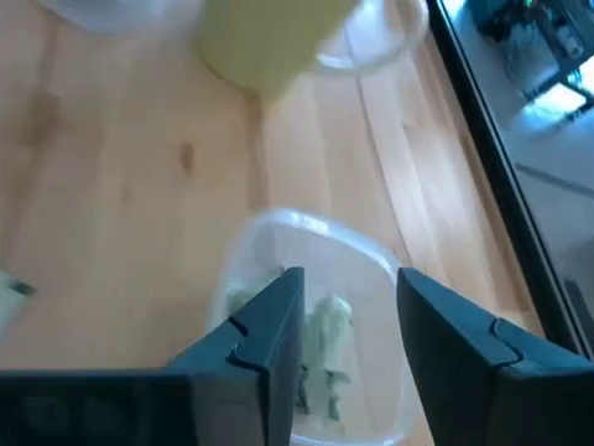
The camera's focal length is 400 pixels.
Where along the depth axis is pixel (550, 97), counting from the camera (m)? Roughly 3.10 metres
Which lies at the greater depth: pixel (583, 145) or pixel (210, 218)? Pixel (583, 145)
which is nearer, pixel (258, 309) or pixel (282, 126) Pixel (258, 309)
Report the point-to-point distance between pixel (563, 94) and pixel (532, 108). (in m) Roughly 0.63 metres
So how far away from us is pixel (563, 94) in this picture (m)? Roughly 3.17 metres
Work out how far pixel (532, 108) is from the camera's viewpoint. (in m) Roughly 2.83 metres
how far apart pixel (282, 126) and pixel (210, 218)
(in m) Roughly 0.09 metres
